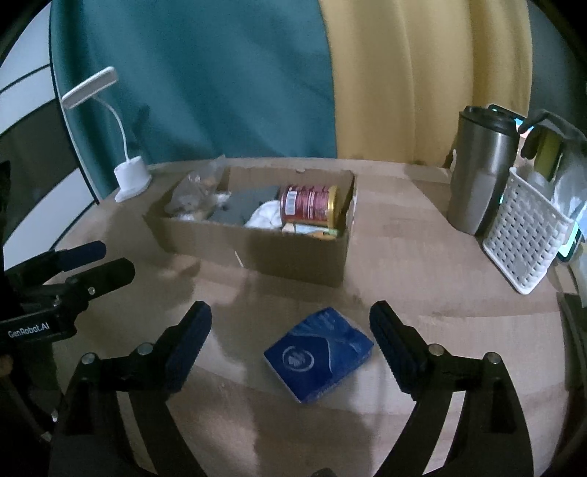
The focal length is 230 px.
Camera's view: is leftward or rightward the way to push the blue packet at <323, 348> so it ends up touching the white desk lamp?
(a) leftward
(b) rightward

(a) leftward

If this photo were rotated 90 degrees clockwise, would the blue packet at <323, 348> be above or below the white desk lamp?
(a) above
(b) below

(b) below

